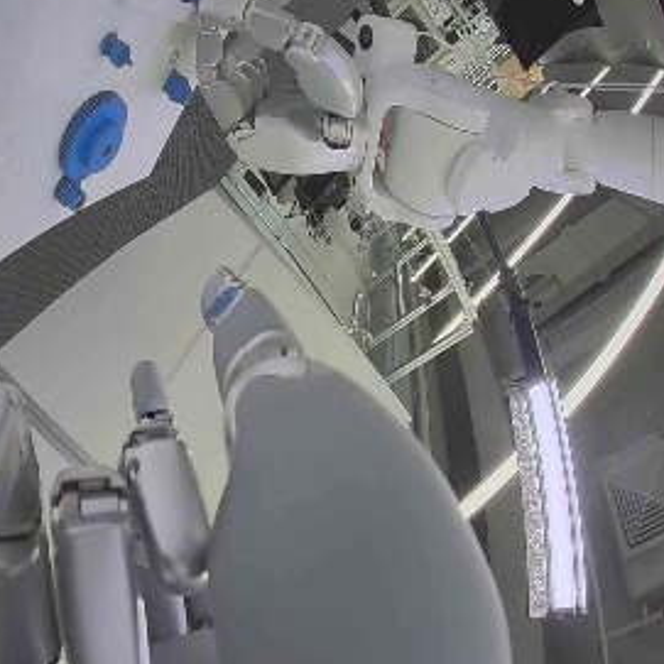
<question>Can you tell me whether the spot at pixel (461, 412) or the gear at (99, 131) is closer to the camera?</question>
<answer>gear at (99, 131)</answer>
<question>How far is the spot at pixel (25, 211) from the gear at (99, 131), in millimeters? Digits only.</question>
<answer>77</answer>
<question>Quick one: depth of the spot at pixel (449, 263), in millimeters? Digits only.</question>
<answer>1480</answer>
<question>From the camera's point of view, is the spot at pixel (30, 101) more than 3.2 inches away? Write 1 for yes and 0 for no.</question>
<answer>1</answer>
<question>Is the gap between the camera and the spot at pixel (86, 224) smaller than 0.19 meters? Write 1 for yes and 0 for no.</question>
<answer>0</answer>
